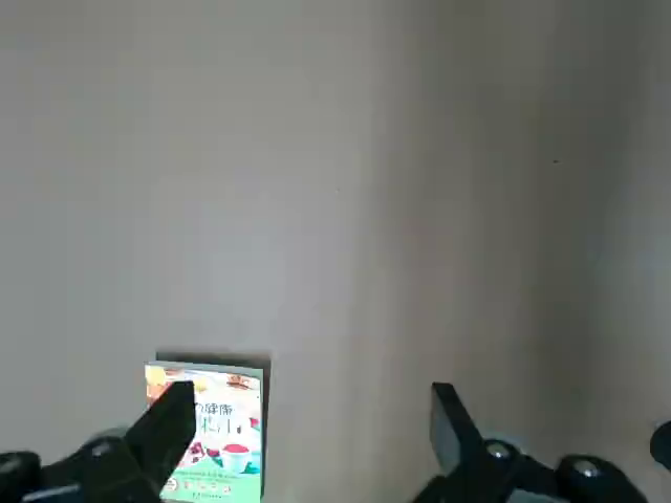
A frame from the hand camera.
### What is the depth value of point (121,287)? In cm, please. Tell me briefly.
Maybe 59.2cm.

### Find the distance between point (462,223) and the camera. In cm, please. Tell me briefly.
The camera is 57.2cm from point (462,223).

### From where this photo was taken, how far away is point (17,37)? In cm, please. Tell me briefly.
Somewhere near 53.0cm.

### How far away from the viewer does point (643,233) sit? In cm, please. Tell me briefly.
I'd say 57.0cm.

